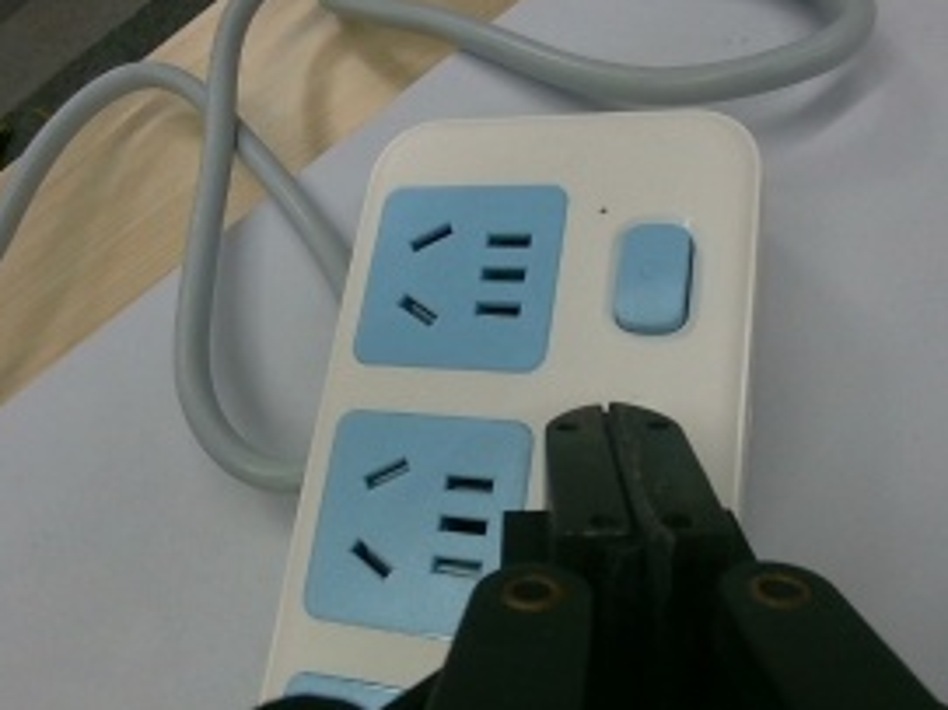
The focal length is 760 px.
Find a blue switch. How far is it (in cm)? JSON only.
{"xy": [655, 250], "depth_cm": 12.1}
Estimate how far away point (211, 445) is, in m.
0.149
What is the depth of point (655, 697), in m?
0.077
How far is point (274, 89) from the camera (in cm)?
22.2
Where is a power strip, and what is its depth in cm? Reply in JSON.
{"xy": [554, 267], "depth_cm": 12.6}
